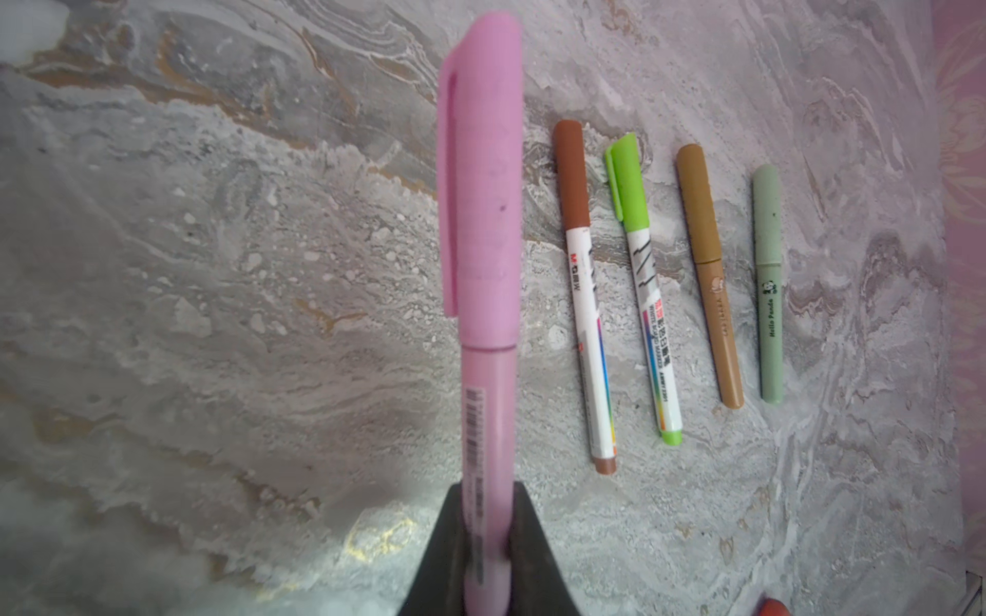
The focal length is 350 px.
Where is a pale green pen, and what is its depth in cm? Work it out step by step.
Pixel: (768, 251)
Endpoints: (765, 165), (774, 403)
Apparent size = sqrt((774 - 765)^2 + (403 - 165)^2) = 238 px
Real size ≈ 13.8 cm
Depth = focal length * real size / apparent size = 350 * 13.8 / 238 = 20.3 cm
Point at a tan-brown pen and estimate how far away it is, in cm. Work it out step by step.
Pixel: (693, 174)
Endpoints: (687, 145), (736, 408)
Apparent size = sqrt((736 - 687)^2 + (408 - 145)^2) = 268 px
Real size ≈ 13.7 cm
Depth = focal length * real size / apparent size = 350 * 13.7 / 268 = 17.9 cm
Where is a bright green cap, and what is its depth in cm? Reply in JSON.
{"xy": [621, 152], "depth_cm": 16.0}
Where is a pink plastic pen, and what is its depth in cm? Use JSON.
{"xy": [480, 75], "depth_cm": 6.1}
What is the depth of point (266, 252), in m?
0.10
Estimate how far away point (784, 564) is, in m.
0.23
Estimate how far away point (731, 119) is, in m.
0.22
